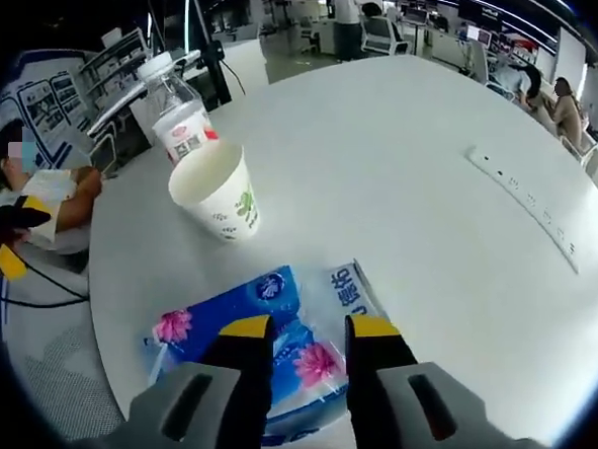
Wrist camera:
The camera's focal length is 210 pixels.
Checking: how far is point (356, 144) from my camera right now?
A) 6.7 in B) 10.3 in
B
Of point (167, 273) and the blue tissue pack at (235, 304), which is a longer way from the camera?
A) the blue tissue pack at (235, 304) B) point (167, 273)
B
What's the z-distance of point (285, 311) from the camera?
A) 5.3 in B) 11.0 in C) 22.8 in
A
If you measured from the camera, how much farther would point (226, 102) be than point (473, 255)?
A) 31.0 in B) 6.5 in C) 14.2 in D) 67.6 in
C
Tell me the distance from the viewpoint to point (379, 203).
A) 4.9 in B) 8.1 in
B
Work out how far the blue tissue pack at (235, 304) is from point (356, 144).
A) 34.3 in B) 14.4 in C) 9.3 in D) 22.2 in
C
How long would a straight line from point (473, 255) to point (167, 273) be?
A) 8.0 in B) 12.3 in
B
